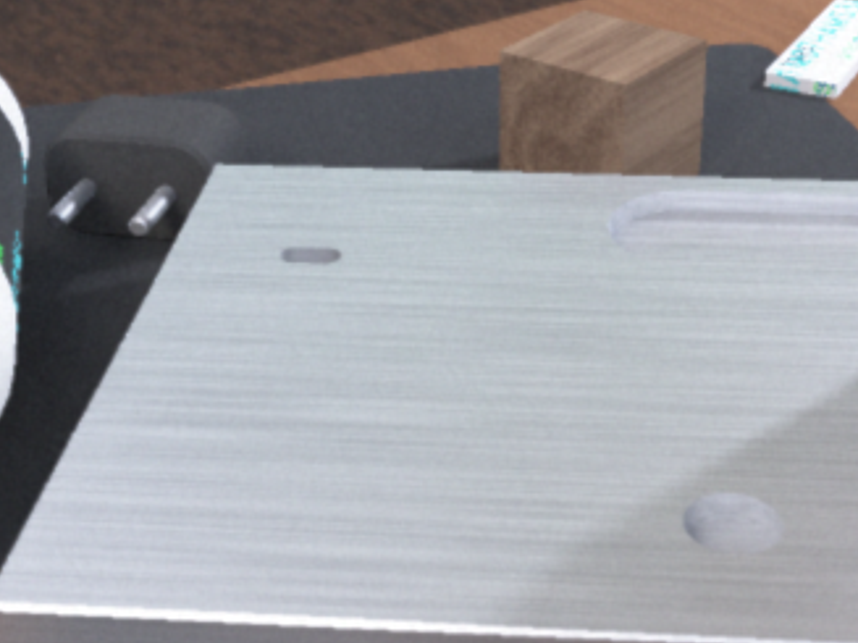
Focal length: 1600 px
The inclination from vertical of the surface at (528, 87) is 0 degrees.
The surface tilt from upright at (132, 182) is 0 degrees.
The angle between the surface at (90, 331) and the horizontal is 0 degrees.
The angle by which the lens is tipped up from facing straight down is 59 degrees.
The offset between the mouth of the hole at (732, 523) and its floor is 5 mm.
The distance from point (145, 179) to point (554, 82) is 96 mm.
